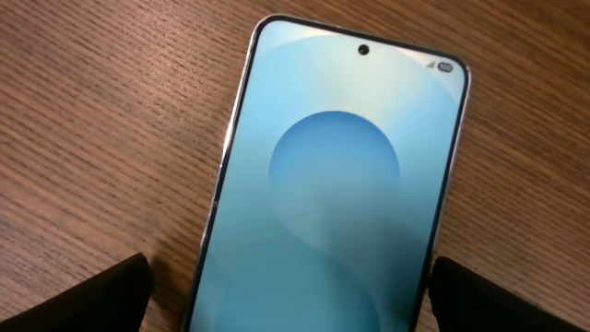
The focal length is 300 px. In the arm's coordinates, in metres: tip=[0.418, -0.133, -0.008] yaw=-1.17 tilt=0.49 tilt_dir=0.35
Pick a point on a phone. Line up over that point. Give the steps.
Phone: pixel (343, 136)
Going straight down, the gripper lands at: (292, 269)
Offset right in the picture ~ 0.016 m
Offset up in the picture ~ 0.044 m
Picture right, in the arm's axes = (cos(yaw), sin(yaw)) = (cos(-1.17), sin(-1.17)) = (0.390, -0.921)
Picture up, in the arm's axes = (-sin(yaw), cos(yaw)) = (0.921, 0.390)
Move = offset right * picture right + offset up * picture up = 0.016 * (0.390, -0.921) + 0.044 * (0.921, 0.390) = (0.047, 0.002) m
New position = tip + move = (0.418, -0.133) + (0.047, 0.002) = (0.465, -0.131) m
Length of the move = sqrt(0.047**2 + 0.002**2) = 0.047 m
Lined up already (within 0.02 m)? 0.047 >= 0.02, so no
